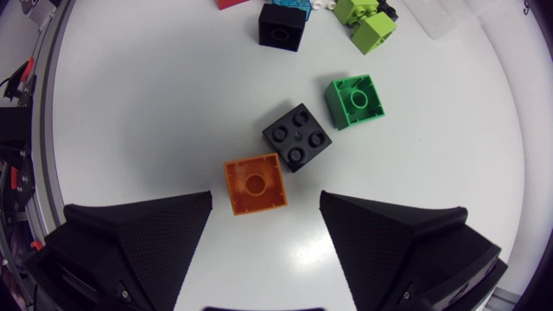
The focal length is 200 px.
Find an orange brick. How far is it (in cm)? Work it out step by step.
Location: (252, 173)
Endpoints: (250, 158), (259, 210)
Apparent size = √((259 - 250)² + (210 - 158)²) = 53 px
True size ≈ 3.2 cm
Distance = focal length × true size / apparent size = 200 × 3.2 / 53 = 12.1 cm
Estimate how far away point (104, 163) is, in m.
0.128
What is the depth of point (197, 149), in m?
0.133
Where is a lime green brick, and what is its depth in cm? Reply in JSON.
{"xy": [352, 9], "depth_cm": 12.5}
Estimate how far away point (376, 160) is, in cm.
13.6
